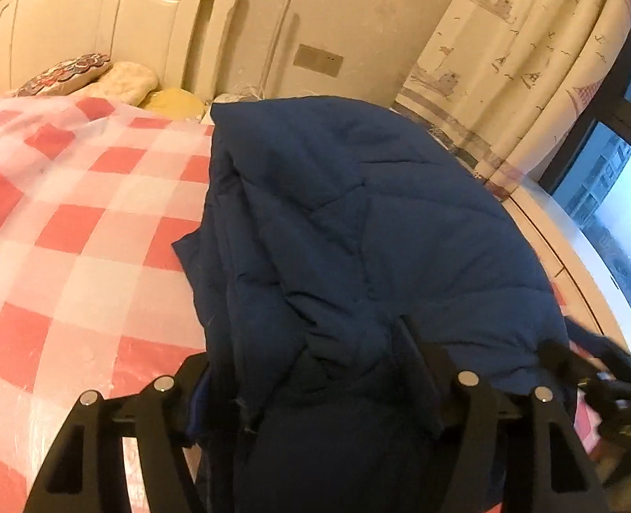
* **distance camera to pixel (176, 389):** 69 mm
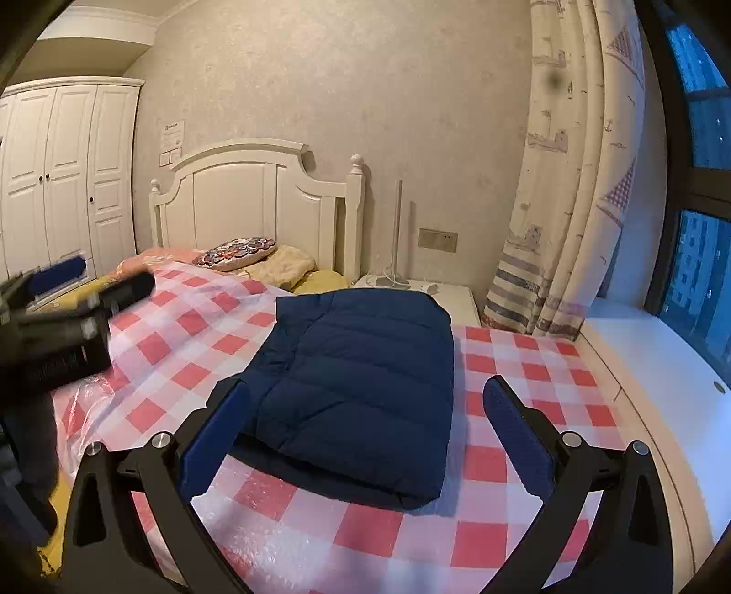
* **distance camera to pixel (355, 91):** 1059 mm
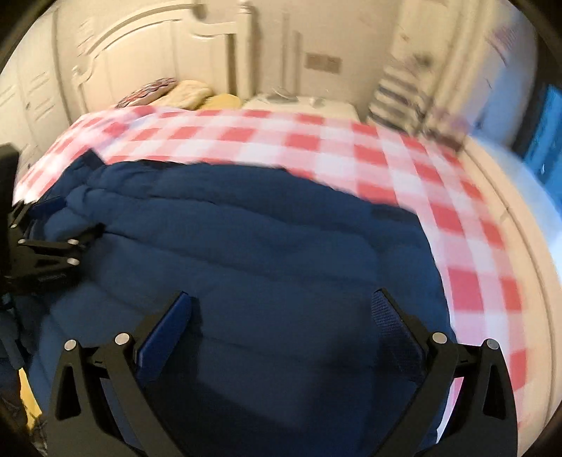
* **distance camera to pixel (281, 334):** 104 mm
